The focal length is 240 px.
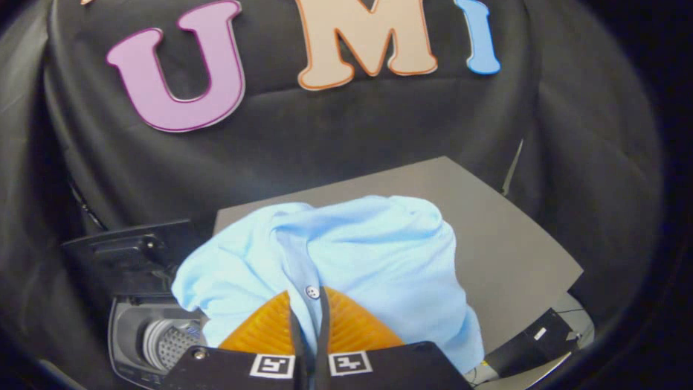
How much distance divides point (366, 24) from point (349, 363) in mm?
531

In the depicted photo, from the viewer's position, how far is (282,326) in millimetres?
90

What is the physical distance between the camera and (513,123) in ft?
2.165

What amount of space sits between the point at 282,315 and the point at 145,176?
1.879 feet

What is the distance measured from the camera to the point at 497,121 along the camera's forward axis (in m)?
0.627

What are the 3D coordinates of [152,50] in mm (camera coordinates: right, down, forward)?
(-351, -316, 265)

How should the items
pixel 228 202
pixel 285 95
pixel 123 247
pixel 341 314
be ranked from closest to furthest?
pixel 341 314 → pixel 123 247 → pixel 285 95 → pixel 228 202

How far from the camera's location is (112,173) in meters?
0.395

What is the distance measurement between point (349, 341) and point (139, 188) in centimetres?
63.9

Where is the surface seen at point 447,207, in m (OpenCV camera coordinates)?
(0.123, 0.017, 0.277)

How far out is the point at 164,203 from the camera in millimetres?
496

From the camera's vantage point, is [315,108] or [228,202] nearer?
[315,108]

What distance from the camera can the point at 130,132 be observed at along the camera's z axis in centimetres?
36.0

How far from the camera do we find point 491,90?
0.555m

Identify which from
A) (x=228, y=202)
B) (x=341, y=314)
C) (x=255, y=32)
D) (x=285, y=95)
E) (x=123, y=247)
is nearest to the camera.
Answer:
(x=341, y=314)

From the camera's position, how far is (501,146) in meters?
0.705

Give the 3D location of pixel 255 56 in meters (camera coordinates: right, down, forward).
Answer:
(-0.155, -0.290, 0.351)

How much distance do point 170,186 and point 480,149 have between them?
88.0 cm

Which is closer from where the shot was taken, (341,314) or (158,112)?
(341,314)

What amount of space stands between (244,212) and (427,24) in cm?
57.4

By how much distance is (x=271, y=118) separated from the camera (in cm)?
44.7

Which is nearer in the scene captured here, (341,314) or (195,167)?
(341,314)

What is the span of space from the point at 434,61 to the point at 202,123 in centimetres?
53.2
